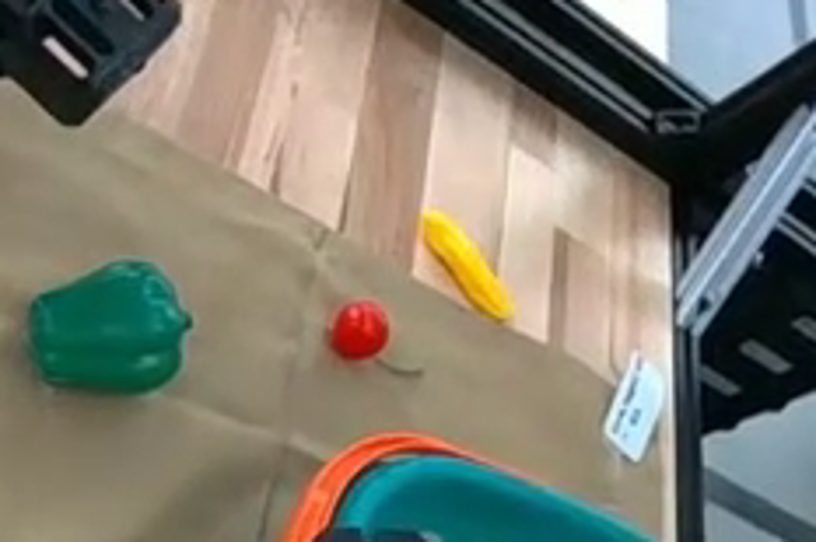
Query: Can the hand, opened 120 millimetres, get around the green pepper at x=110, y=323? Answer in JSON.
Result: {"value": true}
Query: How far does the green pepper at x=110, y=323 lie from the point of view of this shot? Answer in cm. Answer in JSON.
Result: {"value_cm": 39}
